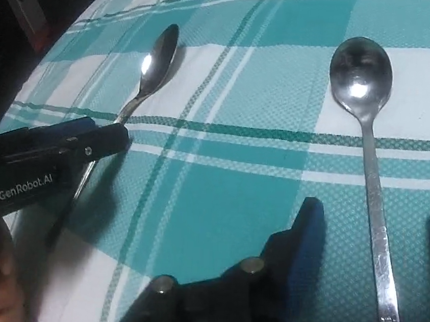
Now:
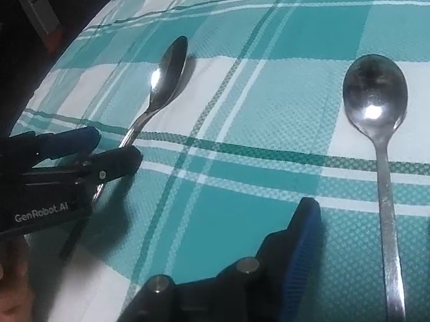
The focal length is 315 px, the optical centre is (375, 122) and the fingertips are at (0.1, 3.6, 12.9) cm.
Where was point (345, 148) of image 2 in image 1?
[332, 125]
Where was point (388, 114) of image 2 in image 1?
[373, 93]
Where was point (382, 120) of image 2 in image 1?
[368, 98]
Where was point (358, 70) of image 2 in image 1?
[345, 50]
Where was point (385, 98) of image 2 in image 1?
[371, 77]
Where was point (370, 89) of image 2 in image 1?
[356, 70]
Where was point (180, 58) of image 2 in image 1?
[171, 46]
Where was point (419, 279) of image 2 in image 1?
[406, 249]
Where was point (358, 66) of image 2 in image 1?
[344, 47]
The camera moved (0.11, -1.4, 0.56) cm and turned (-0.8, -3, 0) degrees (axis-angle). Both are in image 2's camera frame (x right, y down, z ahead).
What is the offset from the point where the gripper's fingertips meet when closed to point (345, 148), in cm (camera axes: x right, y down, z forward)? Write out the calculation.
Match in image 1: (332, 125)
Lens distortion: small
Without the rotation = (332, 125) rotated by (0.8, 3, 0) degrees = (349, 121)
Shift in y = 121 - 148 = -27 px
Pixels from centre = 121 - 122 = -1 px
Depth = (focal length · move down - pixels from centre · move ahead) / shift = (315 · (-1.4) - (-1) · 0.56) / (-27) = (-441 - (-0.56)) / (-27) = -440.44 / (-27) = 16.3 cm
Right of the camera = (x - centre x) · depth / focal length = (345 - 375) · 16.3 / 315 = -1.6 cm
Down from the camera = (y - centre y) · depth / focal length = (148 - 122) · 16.3 / 315 = 1.3 cm
From the fingertips = (right, down, depth) - fingertips = (-1.6, 1.3, 16.3) - (0.1, 3.6, 12.9) = (-1.7, -2.3, 3.4) cm
Between the fingers? no
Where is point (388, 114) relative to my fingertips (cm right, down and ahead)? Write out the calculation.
Match in image 1: (373, 93)
Lens distortion: small
Without the rotation = (373, 93) rotated by (0.8, 3, 0) degrees = (390, 89)
Shift in y = 89 - 114 = -25 px
Pixels from centre = 89 - 122 = -33 px
Depth = (focal length · move down - pixels from centre · move ahead) / shift = (315 · (-1.4) - (-33) · 0.56) / (-25) = (-441 - (-18.48)) / (-25) = -422.52 / (-25) = 16.9 cm
Right of the camera = (x - centre x) · depth / focal length = (388 - 375) · 16.9 / 315 = 0.7 cm
Down from the camera = (y - centre y) · depth / focal length = (114 - 122) · 16.9 / 315 = -0.4 cm
From the fingertips = (right, down, depth) - fingertips = (0.7, -0.4, 16.9) - (0.1, 3.6, 12.9) = (0.6, -4.0, 4.0) cm
Between the fingers? no
